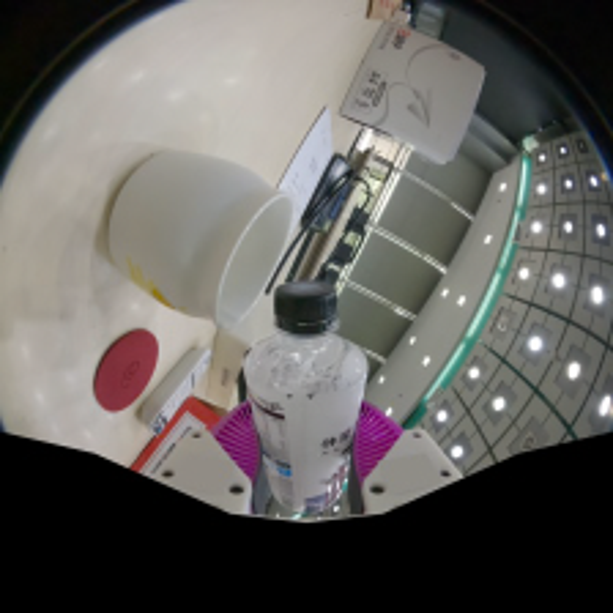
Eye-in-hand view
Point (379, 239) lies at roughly 475 cm from the camera.
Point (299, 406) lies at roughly 8 cm from the camera.
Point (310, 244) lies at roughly 163 cm from the camera.
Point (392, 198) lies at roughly 433 cm from the camera.
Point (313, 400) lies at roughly 8 cm from the camera.
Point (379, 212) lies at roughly 452 cm from the camera.
